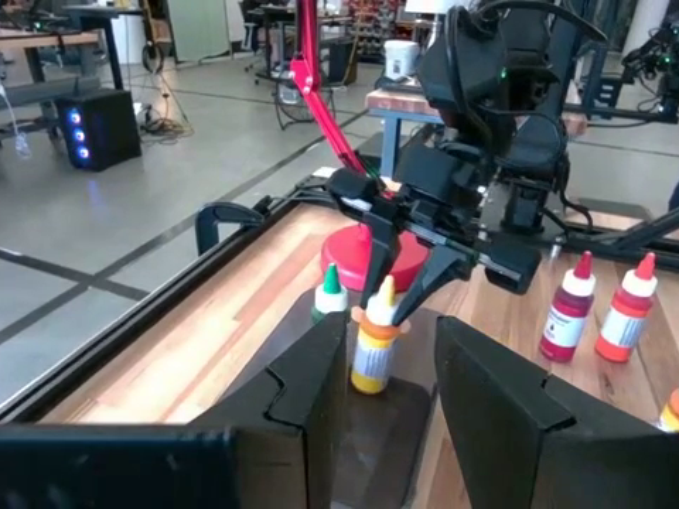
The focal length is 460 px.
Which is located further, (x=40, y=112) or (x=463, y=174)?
(x=40, y=112)

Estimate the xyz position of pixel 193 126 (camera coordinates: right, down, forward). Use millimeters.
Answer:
(-1457, -1278, 4636)

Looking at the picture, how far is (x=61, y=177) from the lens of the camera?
3353 mm

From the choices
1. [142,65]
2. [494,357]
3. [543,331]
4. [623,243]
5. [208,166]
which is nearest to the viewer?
[494,357]

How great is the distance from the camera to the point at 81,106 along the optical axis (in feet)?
10.712

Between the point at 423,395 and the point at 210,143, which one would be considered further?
the point at 210,143

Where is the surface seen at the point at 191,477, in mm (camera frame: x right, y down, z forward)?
(-11, 17, 35)

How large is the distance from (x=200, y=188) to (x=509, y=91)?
3.101 metres

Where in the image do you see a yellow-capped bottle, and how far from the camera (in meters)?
(372,340), 0.390 meters

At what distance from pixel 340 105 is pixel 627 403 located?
17.256 feet

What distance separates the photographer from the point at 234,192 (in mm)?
3196

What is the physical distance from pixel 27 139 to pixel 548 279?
4.602 m

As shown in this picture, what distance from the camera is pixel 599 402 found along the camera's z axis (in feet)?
0.210

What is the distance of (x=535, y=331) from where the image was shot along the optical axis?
506mm

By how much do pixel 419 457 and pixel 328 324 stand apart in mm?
309

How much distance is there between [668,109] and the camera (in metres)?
1.572

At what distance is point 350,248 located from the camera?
0.616 m

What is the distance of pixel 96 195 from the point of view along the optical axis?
3102mm
